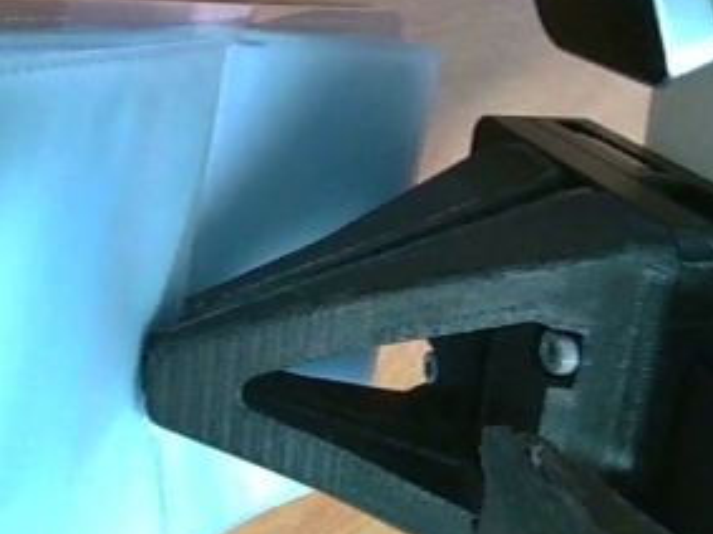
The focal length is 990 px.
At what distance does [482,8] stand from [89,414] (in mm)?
160

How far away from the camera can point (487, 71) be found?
0.893 feet

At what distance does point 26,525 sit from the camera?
13.5 cm

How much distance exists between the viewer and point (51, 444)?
0.14 meters

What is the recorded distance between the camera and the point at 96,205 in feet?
0.43

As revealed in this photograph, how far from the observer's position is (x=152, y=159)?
0.14 meters

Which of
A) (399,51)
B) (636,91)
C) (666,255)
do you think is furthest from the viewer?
(636,91)

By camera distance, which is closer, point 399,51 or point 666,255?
point 666,255

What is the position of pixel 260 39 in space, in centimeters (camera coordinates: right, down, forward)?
(-1.6, -3.8, 16.1)

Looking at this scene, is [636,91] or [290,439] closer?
[290,439]

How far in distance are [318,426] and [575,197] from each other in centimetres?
5.5

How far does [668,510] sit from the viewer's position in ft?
0.55

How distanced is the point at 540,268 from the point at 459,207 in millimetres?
25

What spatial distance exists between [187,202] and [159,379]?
28 mm

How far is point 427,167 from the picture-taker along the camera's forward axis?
0.833ft

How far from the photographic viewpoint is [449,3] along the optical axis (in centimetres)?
23.8

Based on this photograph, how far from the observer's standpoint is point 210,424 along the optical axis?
0.515 ft

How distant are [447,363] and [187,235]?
5.8 cm

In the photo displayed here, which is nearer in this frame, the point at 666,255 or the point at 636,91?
the point at 666,255

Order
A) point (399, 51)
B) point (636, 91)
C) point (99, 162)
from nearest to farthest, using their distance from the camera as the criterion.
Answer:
point (99, 162), point (399, 51), point (636, 91)

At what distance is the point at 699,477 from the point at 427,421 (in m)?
0.04

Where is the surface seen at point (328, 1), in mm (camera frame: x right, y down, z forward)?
(-5, -51, 188)

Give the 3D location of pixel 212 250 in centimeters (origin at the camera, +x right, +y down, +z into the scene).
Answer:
(-2.4, -0.3, 16.5)
